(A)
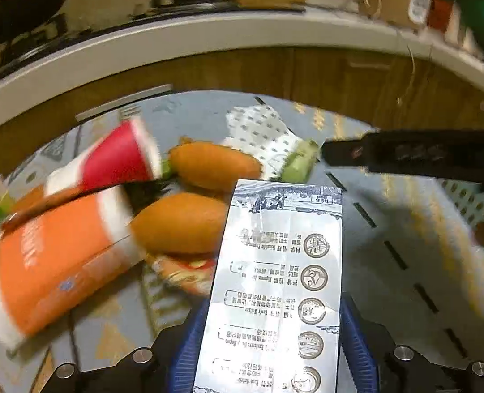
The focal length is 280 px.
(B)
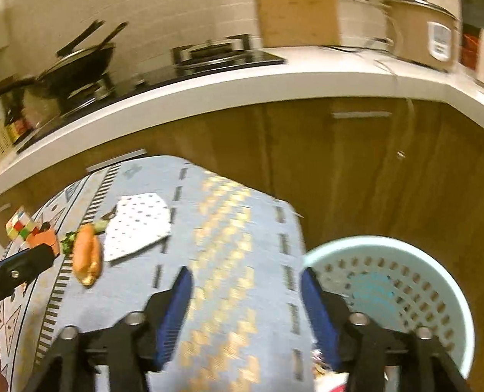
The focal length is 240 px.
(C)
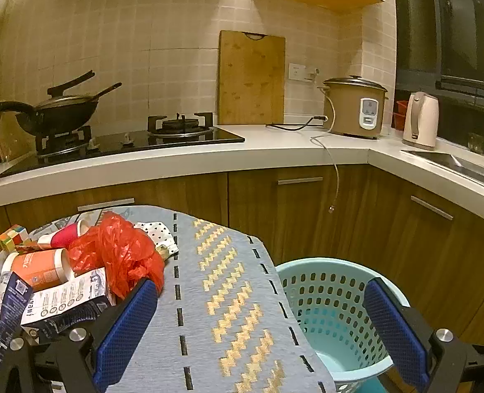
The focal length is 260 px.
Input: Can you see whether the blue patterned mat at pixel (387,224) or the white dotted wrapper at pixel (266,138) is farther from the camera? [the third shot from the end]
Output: the white dotted wrapper
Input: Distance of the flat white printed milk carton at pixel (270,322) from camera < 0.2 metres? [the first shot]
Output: yes
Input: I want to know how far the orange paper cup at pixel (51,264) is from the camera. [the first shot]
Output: 0.127 metres
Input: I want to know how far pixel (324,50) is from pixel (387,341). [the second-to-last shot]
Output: 0.782 metres
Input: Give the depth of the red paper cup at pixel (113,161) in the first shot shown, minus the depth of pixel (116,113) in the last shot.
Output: -0.794 metres
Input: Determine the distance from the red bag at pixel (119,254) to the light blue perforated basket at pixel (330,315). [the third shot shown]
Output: 0.438 metres
